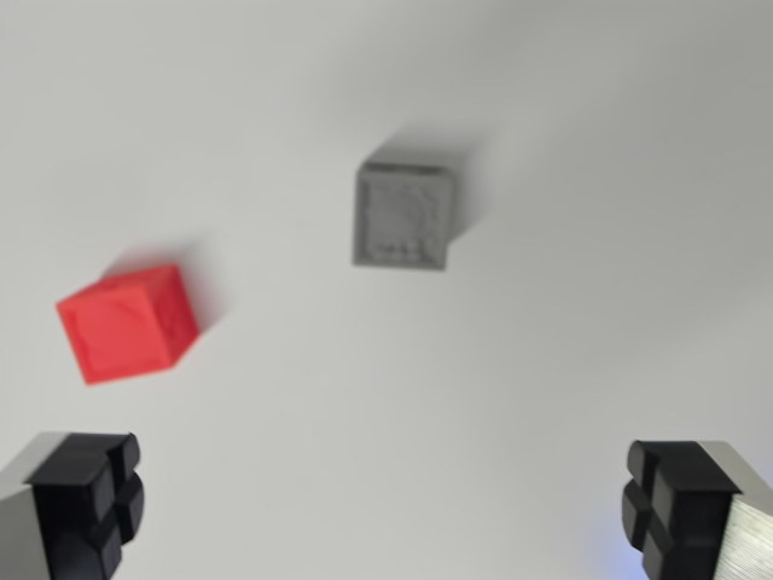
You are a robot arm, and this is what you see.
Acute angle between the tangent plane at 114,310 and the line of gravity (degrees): 89
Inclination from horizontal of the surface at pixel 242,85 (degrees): 0
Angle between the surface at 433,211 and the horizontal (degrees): 4
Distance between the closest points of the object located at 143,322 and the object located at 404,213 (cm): 12.0
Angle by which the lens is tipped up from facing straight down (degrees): 17
